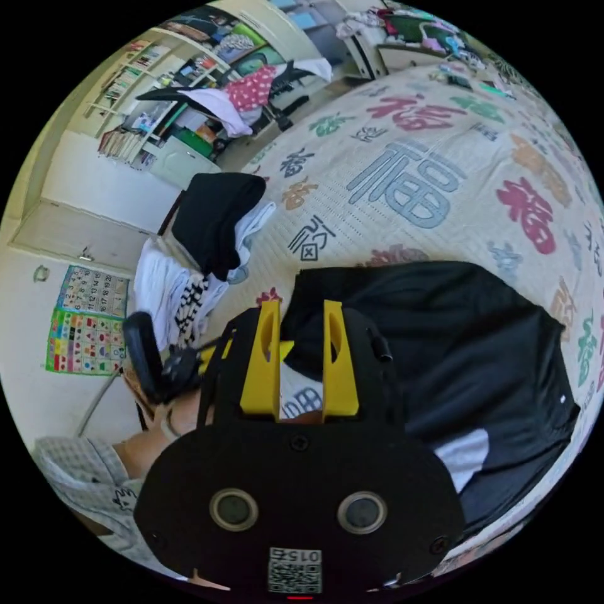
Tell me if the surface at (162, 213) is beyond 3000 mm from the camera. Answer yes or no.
no
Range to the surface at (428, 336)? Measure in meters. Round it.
In this image, the depth of the surface at (428, 336) is roughly 0.16 m.
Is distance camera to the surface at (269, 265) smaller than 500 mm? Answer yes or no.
yes
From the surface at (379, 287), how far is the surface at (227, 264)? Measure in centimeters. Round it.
The real-world distance between the surface at (379, 287) and the surface at (227, 264) is approximately 24 cm.
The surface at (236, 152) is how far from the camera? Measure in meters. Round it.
The depth of the surface at (236, 152) is 1.40 m.
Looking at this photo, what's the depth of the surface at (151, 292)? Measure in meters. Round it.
Relative to the camera, the surface at (151, 292) sits at a depth of 0.26 m.
